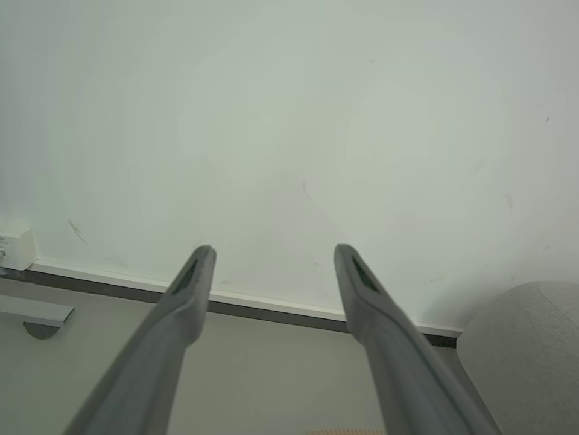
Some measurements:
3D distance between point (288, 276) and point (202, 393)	0.303 metres
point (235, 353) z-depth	0.640 metres
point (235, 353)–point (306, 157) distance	0.452 metres
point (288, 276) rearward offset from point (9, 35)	0.255 metres
